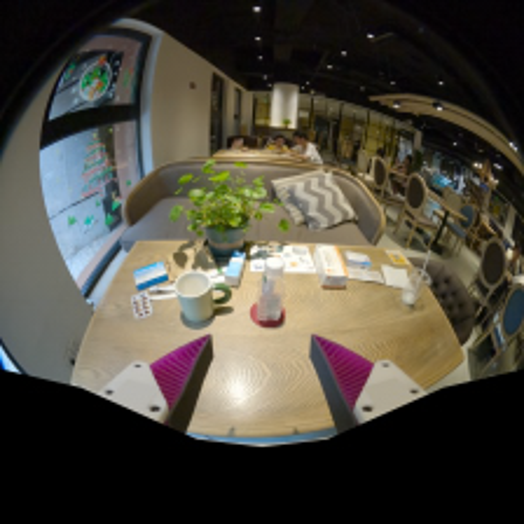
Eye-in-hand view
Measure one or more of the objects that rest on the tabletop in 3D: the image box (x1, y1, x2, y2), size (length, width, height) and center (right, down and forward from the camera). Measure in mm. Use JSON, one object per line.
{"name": "white mug", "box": [173, 271, 232, 323], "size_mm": [123, 89, 95], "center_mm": [-139, 84, 466]}

